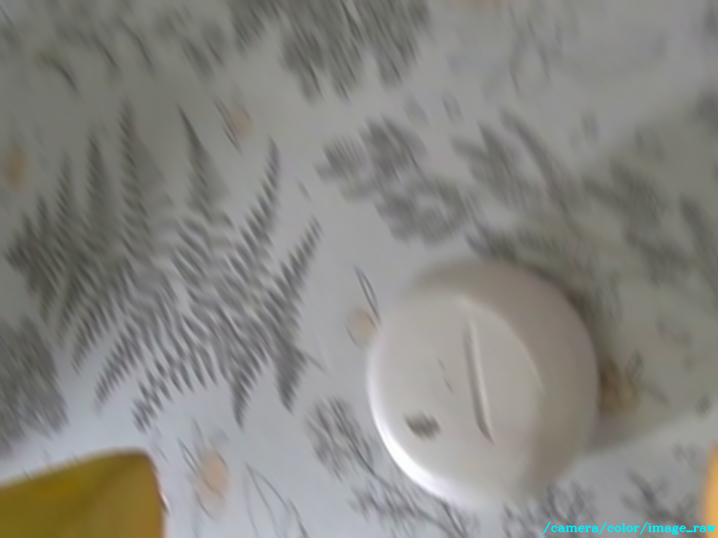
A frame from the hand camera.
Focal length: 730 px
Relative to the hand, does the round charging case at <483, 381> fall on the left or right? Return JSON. {"answer": "right"}
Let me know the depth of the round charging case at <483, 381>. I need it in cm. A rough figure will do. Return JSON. {"answer_cm": 14}
